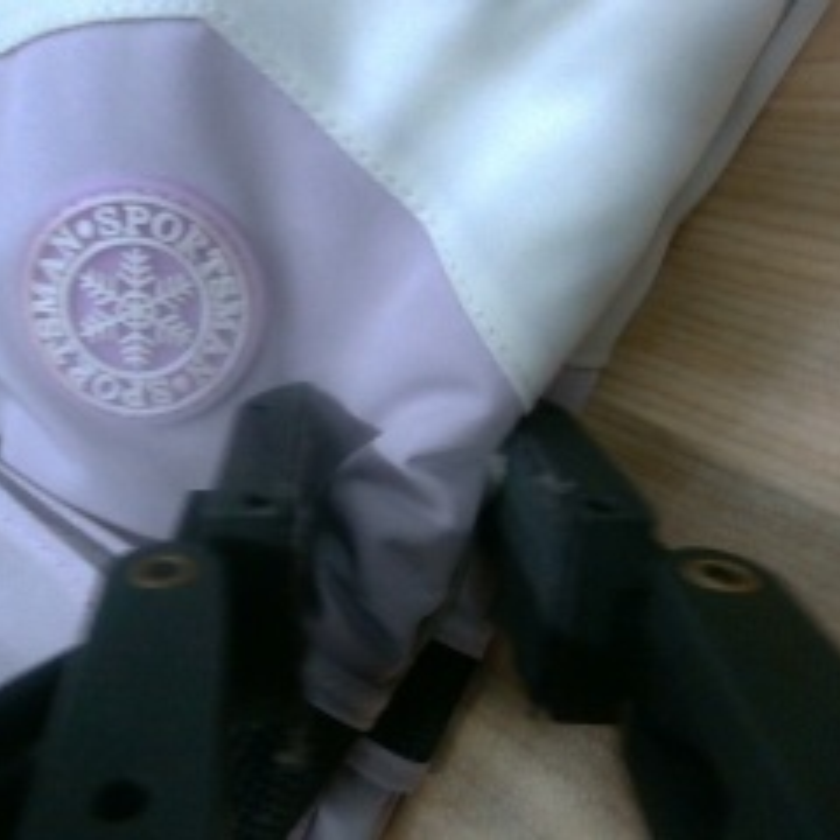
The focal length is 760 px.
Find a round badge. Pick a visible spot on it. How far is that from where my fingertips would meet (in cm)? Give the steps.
Where the fingertips would meet: at (381, 463), depth ≈ 11.2 cm
Round badge: at (138, 288), depth ≈ 9.7 cm
Ahead = object depth - fingertip depth = 9.7 - 11.2 = -1.5 cm
Right of the fingertips ≈ -3.2 cm
Down from the fingertips ≈ -2.3 cm
Distance = sqrt(ahead^2 + right^2 + down^2) = sqrt((-1.5)^2 + (-3.2)^2 + (-2.3)^2) = 4.2 cm
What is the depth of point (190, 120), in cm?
9.1
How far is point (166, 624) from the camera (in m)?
0.062
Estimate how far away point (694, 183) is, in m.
0.119
